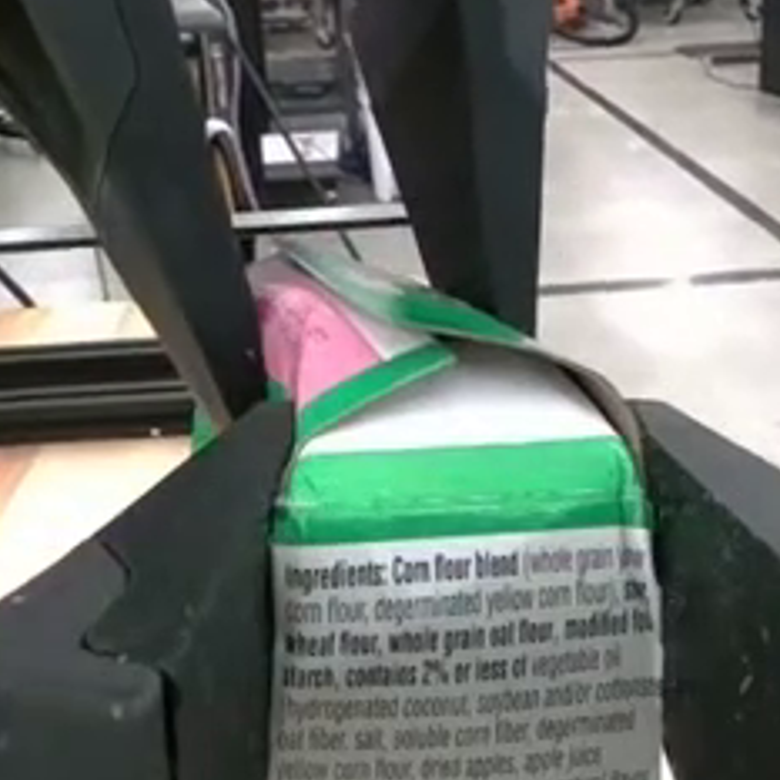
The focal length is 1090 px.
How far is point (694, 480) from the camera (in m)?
0.09
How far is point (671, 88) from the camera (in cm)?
486.5
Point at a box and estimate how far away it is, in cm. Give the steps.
Location: (460, 631)
Opposite edges: (277, 556), (652, 554)
Apparent size = √((652 − 277)² + (556 − 554)²) = 375 px
True size ≈ 3.2 cm
Distance = focal length × true size ÷ apparent size = 1090 × 3.2 ÷ 375 = 9.3 cm
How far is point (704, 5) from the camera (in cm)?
604.2
